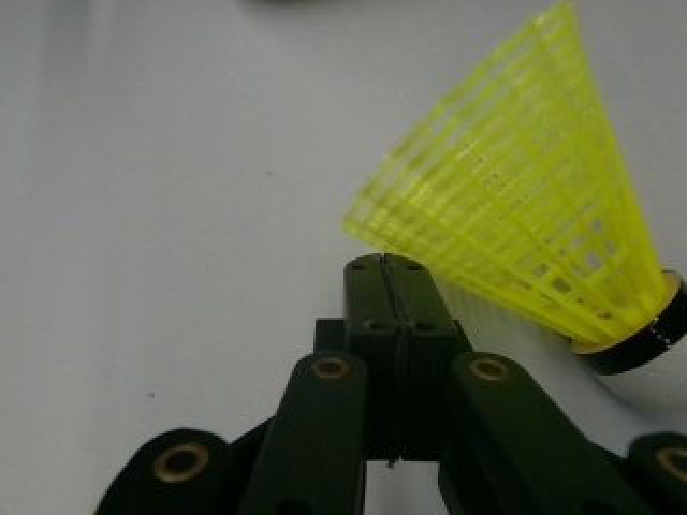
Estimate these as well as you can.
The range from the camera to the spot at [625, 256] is 0.08 m.
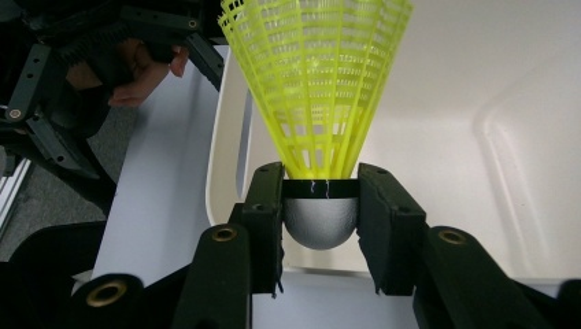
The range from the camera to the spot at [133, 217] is 0.29 m.
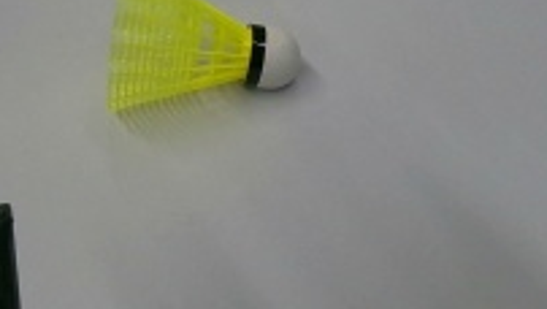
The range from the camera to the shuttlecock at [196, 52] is 0.24 m.
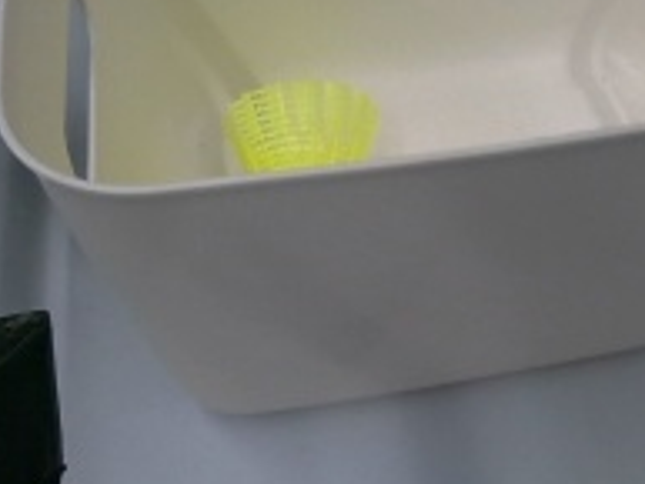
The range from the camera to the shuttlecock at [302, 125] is 0.33 m.
